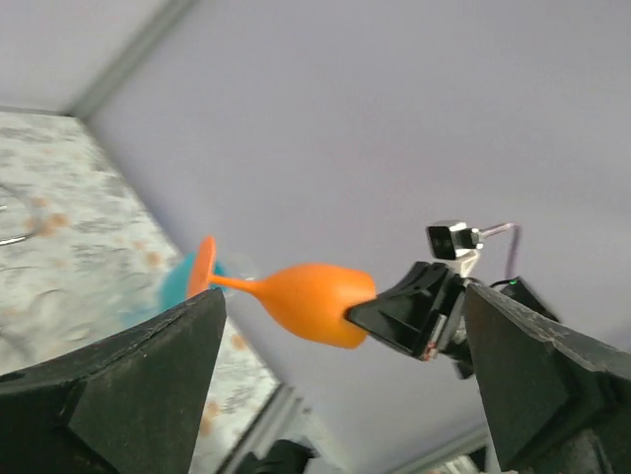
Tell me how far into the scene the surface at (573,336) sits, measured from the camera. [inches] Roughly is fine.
4
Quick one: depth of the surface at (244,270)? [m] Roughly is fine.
0.92
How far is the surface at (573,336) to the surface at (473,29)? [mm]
738
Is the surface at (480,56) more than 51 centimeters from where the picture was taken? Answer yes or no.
yes
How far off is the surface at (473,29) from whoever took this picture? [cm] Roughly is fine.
69
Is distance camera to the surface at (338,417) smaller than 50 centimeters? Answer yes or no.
no
